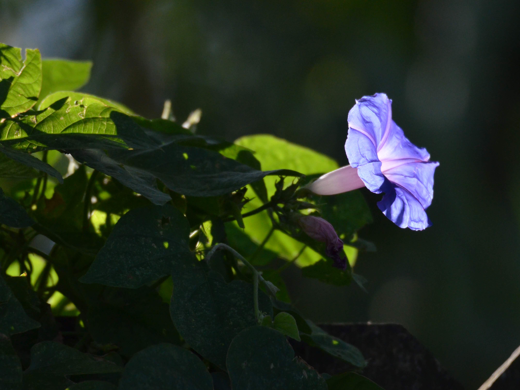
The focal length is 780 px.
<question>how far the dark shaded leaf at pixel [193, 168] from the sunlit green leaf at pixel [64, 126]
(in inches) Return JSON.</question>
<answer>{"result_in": 2.6}</answer>
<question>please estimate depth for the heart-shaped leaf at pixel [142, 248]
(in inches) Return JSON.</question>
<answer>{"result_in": 13.6}</answer>
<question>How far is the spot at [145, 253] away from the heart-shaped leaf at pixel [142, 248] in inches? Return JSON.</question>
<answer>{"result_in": 0.1}</answer>
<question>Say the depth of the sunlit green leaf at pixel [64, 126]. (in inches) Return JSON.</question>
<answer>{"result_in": 14.4}</answer>
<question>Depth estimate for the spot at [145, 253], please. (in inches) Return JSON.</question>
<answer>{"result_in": 13.6}</answer>
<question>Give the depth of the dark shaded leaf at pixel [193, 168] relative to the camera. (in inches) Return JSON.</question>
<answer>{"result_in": 15.6}</answer>
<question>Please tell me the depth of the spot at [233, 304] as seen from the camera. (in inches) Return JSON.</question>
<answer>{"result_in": 14.0}</answer>
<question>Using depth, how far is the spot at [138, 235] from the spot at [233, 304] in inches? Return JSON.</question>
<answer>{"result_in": 2.1}</answer>
